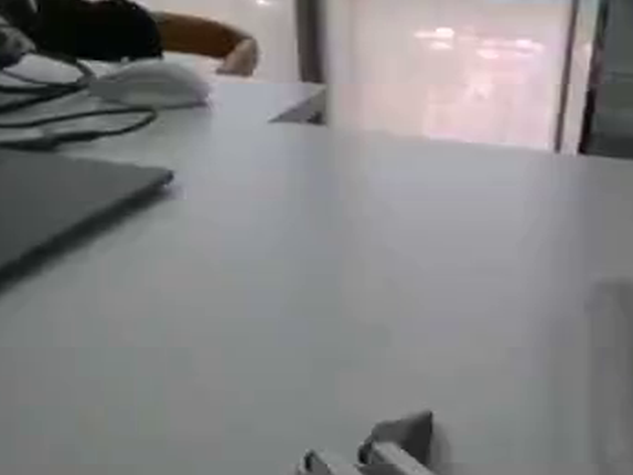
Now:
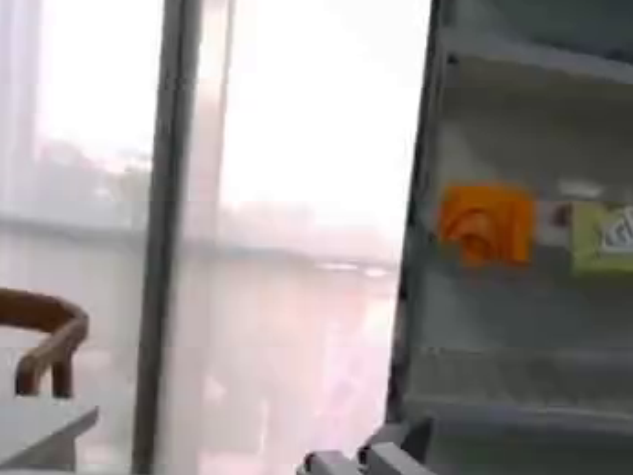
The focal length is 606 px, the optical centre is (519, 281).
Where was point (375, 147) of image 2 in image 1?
out of view
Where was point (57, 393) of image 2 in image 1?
hidden
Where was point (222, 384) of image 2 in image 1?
[381, 117]
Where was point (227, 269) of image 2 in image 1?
out of view
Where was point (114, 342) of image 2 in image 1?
[275, 73]
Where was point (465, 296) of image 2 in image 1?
out of view
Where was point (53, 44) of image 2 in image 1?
out of view
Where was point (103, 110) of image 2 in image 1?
out of view
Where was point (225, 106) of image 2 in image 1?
out of view
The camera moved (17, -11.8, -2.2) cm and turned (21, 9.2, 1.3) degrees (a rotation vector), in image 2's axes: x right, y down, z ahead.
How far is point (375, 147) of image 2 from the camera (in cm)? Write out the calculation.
In image 1: out of view, so can't triangulate
Depth ≈ 167.4 cm
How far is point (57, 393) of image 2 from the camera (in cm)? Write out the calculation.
In image 1: hidden, so can't triangulate
Depth ≈ 132.5 cm
